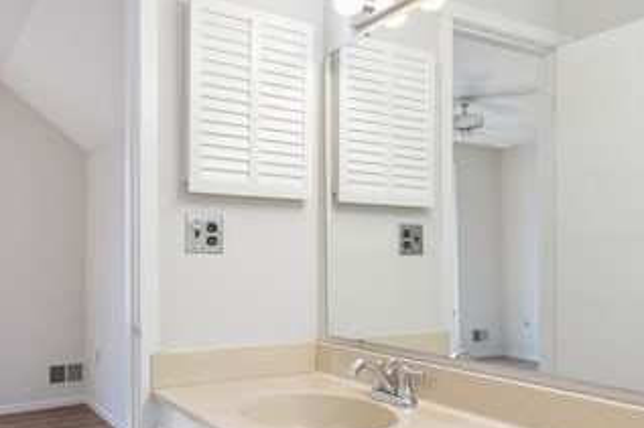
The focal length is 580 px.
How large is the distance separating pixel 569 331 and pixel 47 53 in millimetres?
3338

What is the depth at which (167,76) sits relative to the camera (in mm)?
1657

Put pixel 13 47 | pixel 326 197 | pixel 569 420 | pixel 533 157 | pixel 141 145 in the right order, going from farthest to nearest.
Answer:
pixel 13 47, pixel 326 197, pixel 141 145, pixel 533 157, pixel 569 420

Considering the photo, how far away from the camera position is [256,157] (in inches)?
68.5

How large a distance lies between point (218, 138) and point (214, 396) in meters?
0.72

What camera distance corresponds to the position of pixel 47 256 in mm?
4363

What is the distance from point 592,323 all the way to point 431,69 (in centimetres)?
83

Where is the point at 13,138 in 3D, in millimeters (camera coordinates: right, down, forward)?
(-2242, -527, 4286)

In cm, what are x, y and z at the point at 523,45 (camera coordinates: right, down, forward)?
(46, -38, 138)

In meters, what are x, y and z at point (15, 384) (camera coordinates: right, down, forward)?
(-2.24, 1.26, 4.13)

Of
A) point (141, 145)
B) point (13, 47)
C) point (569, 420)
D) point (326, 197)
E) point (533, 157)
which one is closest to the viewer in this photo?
point (569, 420)

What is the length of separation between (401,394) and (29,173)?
12.6 ft

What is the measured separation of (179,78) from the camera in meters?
1.67

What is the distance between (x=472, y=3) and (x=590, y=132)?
498mm

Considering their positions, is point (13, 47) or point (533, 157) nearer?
point (533, 157)

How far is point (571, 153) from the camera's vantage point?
1257 millimetres

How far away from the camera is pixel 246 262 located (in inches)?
68.4

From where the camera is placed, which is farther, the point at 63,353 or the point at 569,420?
the point at 63,353

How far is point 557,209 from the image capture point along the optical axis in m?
1.28

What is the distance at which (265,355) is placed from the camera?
1.73 m

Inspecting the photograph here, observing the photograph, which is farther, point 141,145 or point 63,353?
point 63,353

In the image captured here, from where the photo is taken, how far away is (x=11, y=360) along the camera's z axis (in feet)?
13.6

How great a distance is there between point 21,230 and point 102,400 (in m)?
1.39
